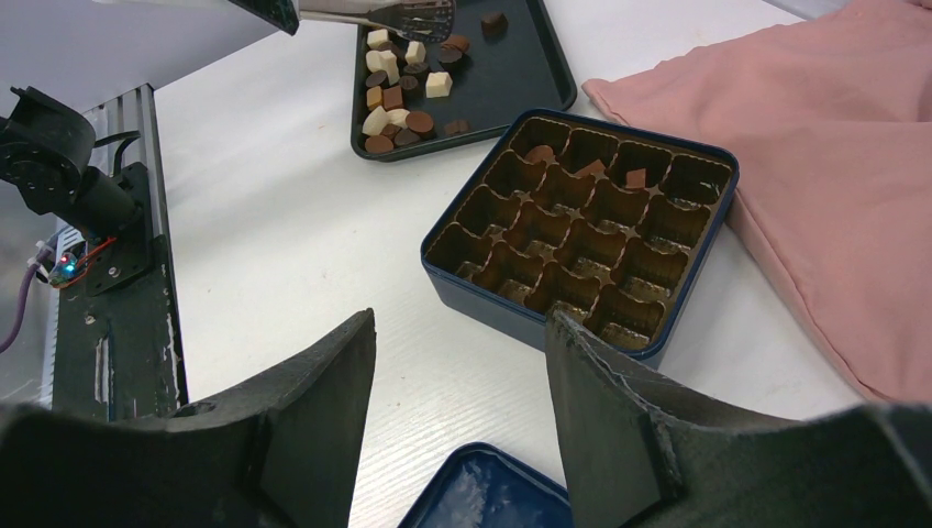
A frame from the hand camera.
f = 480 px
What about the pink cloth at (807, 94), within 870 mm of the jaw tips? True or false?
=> True
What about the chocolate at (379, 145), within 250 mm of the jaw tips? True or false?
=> False
